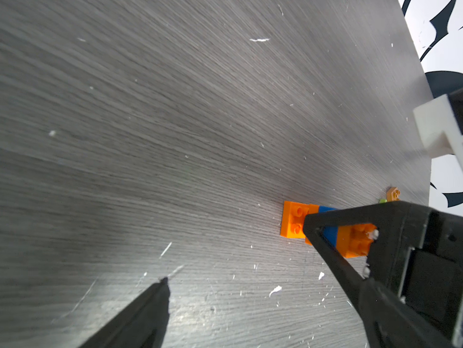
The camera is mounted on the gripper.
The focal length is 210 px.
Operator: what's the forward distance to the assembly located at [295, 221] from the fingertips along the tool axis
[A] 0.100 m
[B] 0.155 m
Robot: A
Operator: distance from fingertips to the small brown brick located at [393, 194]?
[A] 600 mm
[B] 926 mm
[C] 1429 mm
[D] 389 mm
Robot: D
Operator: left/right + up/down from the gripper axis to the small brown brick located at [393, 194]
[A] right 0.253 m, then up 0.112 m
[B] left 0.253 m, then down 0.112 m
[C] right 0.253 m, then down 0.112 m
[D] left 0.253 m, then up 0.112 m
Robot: C
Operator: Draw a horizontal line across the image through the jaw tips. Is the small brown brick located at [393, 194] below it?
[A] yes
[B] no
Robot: B
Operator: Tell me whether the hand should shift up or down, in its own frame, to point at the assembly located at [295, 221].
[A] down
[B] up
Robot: A
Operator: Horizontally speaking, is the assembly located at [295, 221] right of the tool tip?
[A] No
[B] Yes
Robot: B
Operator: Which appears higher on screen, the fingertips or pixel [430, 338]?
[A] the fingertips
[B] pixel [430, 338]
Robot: A
